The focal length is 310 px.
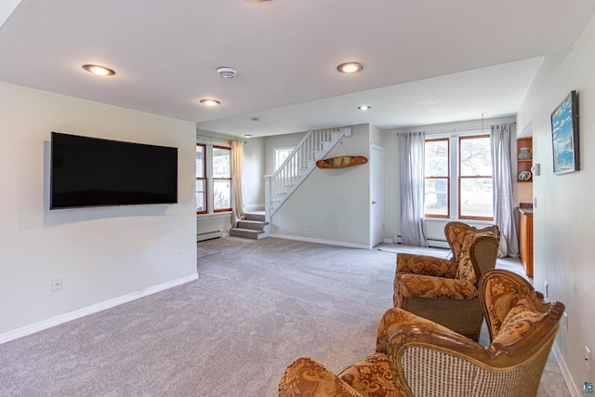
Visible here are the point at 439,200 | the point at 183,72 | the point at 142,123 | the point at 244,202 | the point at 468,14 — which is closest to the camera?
the point at 468,14

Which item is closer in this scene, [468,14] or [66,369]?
[468,14]

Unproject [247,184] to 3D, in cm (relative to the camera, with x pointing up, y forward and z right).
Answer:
(37, 823, -133)

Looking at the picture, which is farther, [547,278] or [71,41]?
[547,278]

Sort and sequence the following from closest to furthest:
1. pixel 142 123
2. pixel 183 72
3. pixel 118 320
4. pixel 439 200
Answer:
pixel 183 72, pixel 118 320, pixel 142 123, pixel 439 200

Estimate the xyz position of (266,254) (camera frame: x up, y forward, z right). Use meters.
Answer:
(-1.00, 5.53, -0.56)

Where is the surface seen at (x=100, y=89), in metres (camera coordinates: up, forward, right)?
(0.96, 2.71, -1.74)

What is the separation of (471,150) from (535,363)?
5644 mm

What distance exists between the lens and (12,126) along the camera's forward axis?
257 centimetres

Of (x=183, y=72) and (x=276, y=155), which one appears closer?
(x=183, y=72)

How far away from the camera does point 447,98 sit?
13.4 feet

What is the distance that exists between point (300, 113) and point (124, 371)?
162 inches

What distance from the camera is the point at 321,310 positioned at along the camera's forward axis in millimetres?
3115

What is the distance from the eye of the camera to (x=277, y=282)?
4.01 meters

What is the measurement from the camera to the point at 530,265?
420 centimetres

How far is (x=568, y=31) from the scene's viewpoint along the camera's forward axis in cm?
173

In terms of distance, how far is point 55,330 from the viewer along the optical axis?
107 inches

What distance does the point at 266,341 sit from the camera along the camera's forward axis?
252 centimetres

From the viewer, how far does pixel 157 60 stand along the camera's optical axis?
209 centimetres

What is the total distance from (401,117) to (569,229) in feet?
12.0

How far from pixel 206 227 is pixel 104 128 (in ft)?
13.1

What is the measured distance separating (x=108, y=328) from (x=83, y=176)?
1407 mm

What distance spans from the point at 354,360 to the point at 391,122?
451cm
